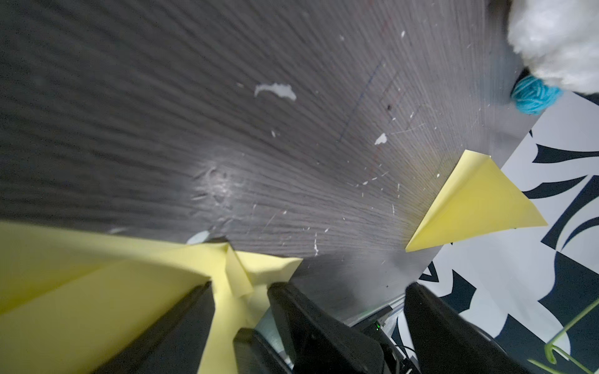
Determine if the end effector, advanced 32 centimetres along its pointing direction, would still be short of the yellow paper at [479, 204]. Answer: No.
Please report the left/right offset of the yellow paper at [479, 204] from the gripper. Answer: Right 0.228 metres.
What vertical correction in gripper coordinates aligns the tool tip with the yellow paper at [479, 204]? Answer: Down 0.059 metres.
